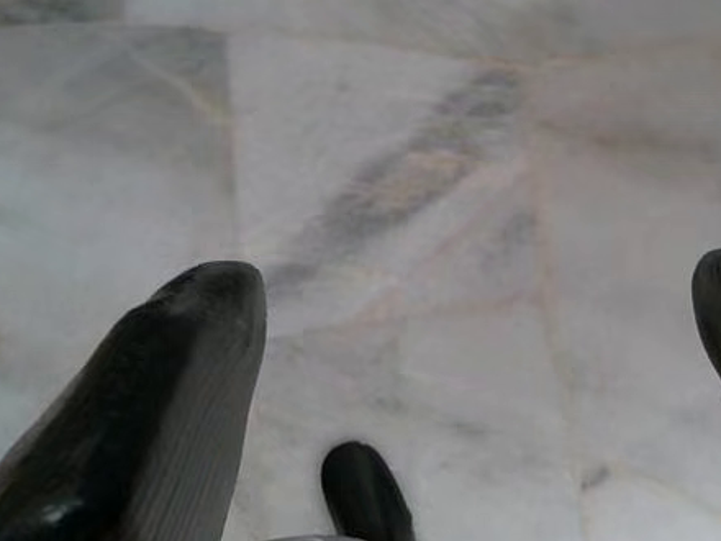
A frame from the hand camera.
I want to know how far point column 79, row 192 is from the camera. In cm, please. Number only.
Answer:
77.3
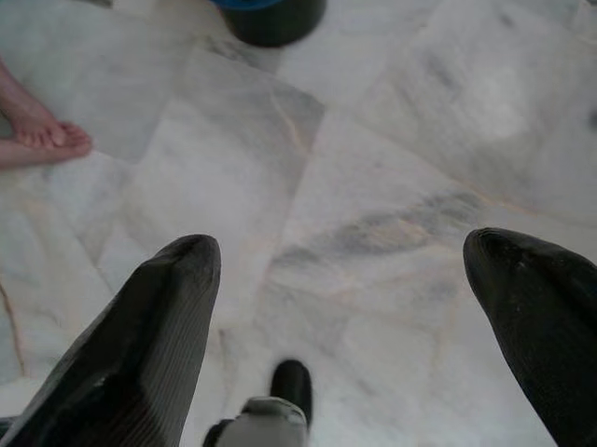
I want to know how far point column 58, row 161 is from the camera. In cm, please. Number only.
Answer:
80.5
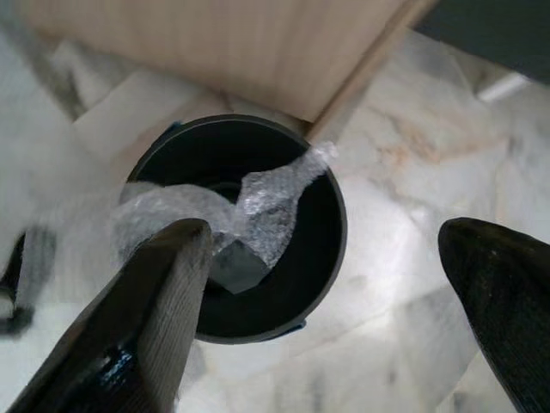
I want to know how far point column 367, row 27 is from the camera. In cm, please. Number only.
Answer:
37.3
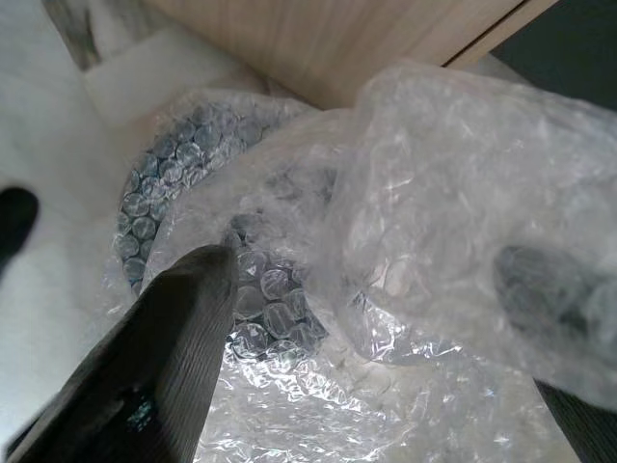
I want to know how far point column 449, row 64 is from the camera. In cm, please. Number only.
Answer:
40.7
